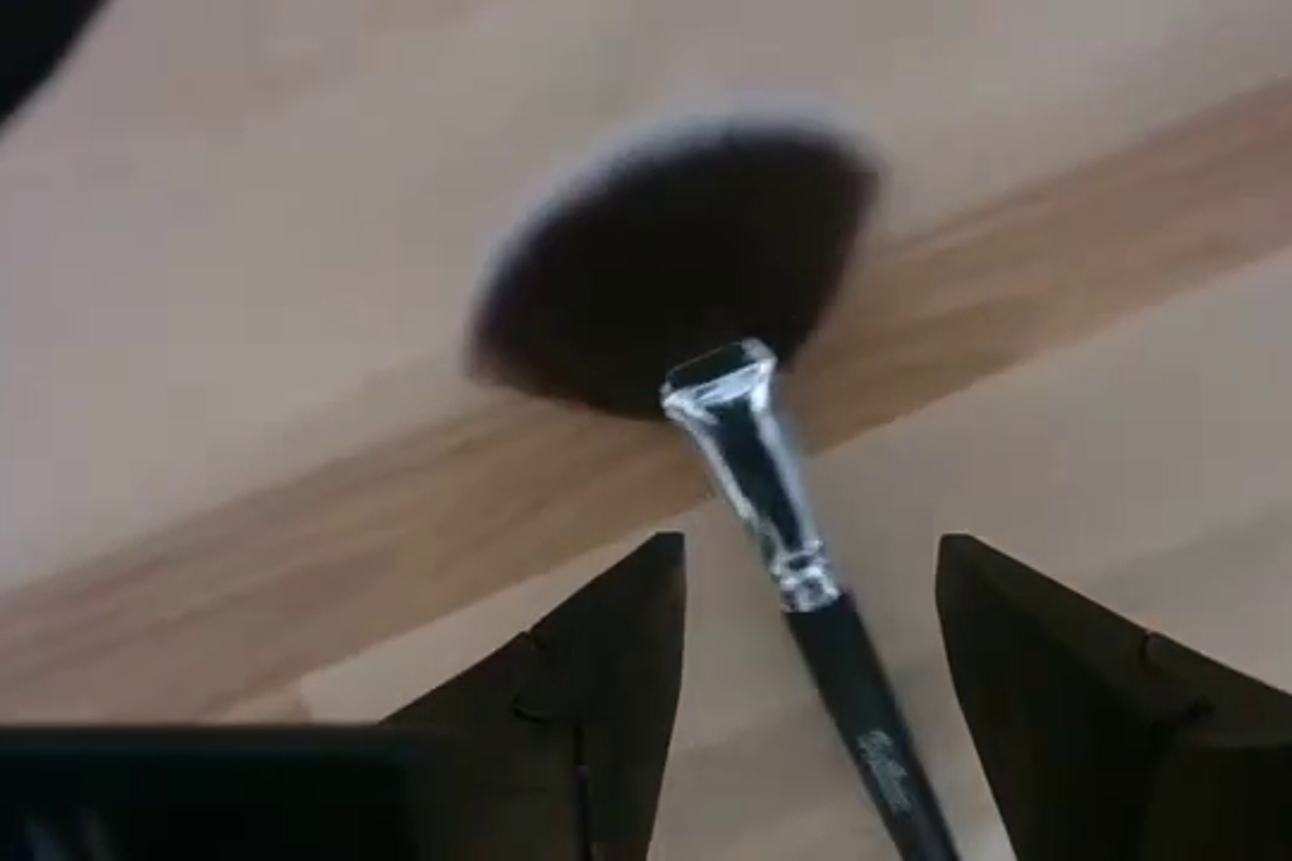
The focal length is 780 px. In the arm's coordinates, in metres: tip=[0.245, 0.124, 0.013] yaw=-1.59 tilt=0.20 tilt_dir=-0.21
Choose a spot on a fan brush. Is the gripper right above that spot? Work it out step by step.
Fan brush: pixel (742, 407)
Going straight down, the gripper lands at: (800, 526)
Gap right in the image ~ -0.010 m
Gap up in the image ~ 0.021 m
Image right, in the arm's axes = (cos(yaw), sin(yaw)) = (cos(-1.59), sin(-1.59)) = (-0.019, -1.000)
Image up, in the arm's axes = (-sin(yaw), cos(yaw)) = (1.000, -0.019)
Move = gap right * image right + gap up * image up = -0.010 * (-0.019, -1.000) + 0.021 * (1.000, -0.019) = (0.021, 0.010) m
New position = tip + move = (0.245, 0.124) + (0.021, 0.010) = (0.266, 0.134) m
Length of the move = sqrt(0.021**2 + 0.010**2) = 0.023 m
Lined up (within 0.02 m)? 0.023 >= 0.02, so no
